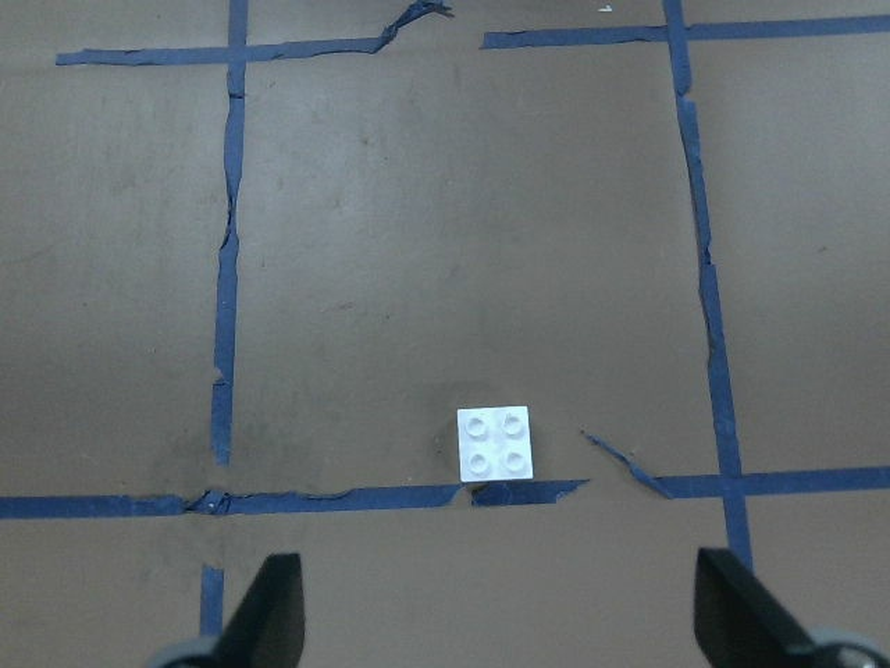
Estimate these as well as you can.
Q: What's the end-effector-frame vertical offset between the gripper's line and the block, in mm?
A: 3 millimeters up.
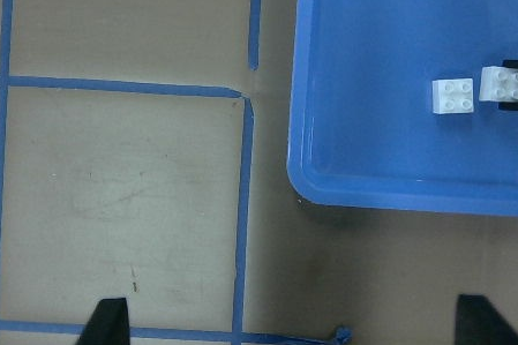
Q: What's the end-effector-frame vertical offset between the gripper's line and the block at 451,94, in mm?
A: 37 millimeters up.
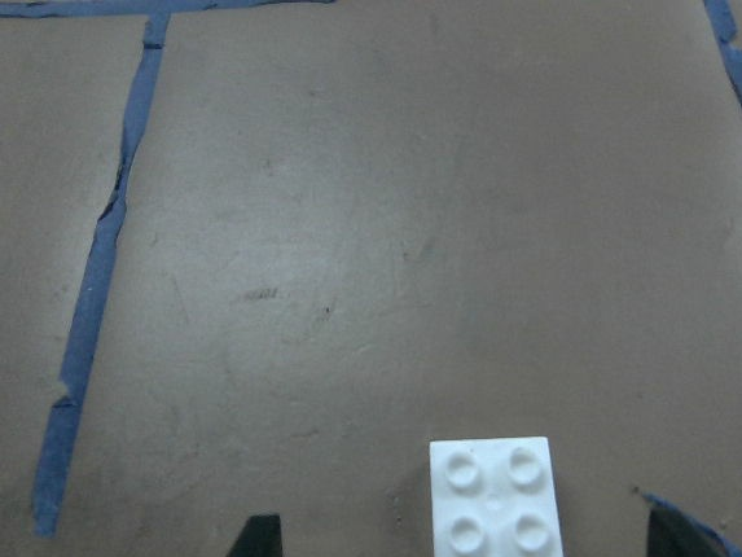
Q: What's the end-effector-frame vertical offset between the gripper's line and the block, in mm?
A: 14 millimeters up.
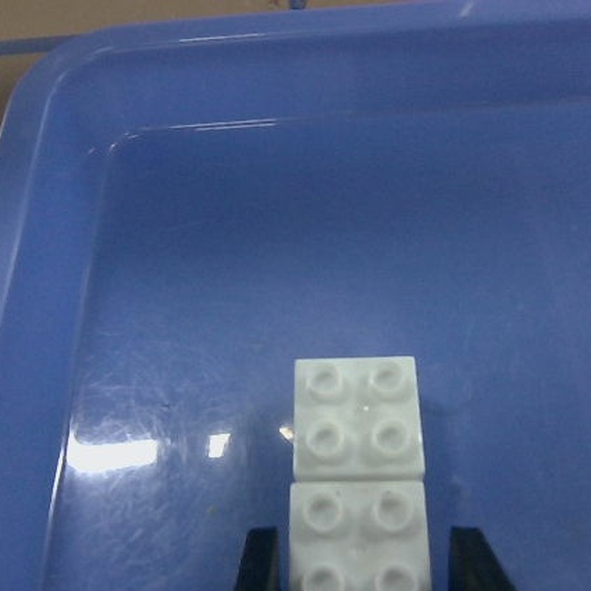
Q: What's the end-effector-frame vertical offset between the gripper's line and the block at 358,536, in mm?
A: 14 millimeters up.
